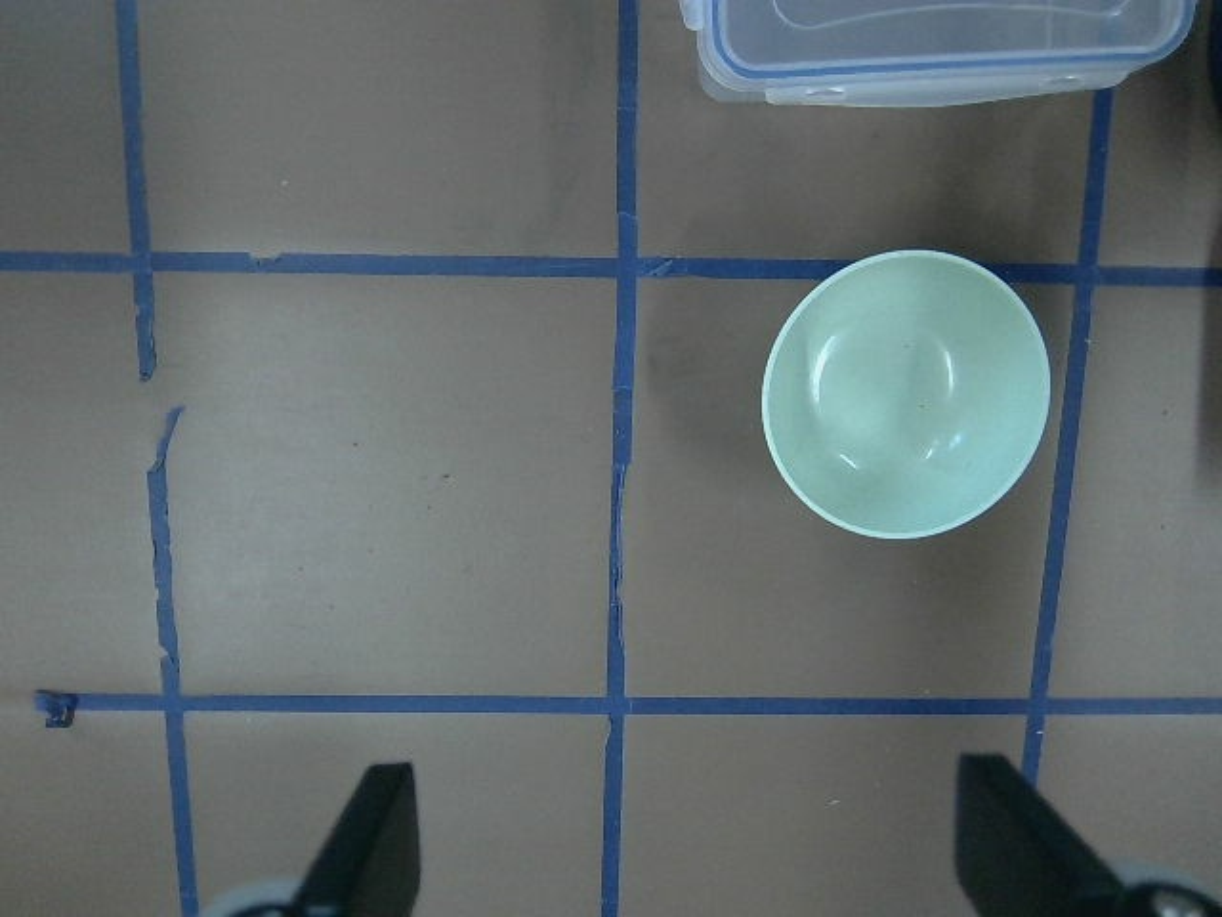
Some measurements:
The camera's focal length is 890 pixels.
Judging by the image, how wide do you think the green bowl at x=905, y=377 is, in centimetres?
Just about 13.3 cm.
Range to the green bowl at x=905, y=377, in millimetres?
I'd estimate 462 mm.
